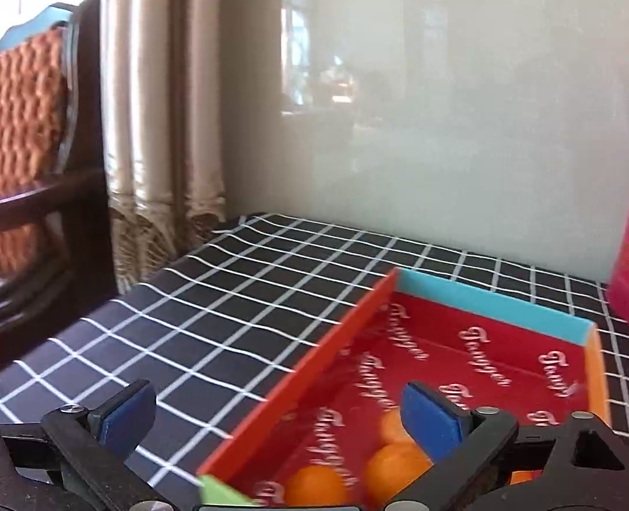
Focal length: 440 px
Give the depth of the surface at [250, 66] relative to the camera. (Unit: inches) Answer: 24.2 inches
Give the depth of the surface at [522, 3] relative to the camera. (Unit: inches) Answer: 17.1 inches
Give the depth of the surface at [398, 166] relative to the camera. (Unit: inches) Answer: 22.6 inches
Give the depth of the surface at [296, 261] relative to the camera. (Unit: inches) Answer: 19.2 inches
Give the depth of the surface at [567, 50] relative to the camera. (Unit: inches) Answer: 16.9 inches
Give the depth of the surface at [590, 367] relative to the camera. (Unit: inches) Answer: 9.6 inches
